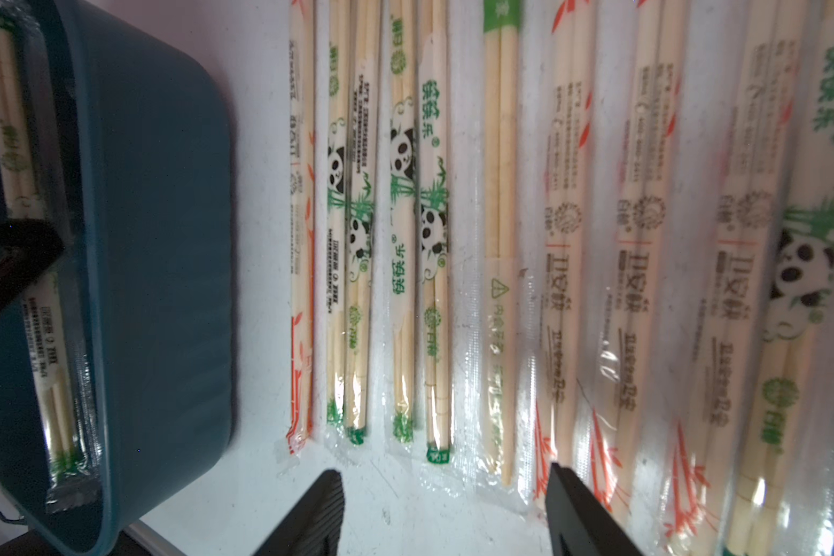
In the camera picture, the jaws need to travel toward the teal storage box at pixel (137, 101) by going up.
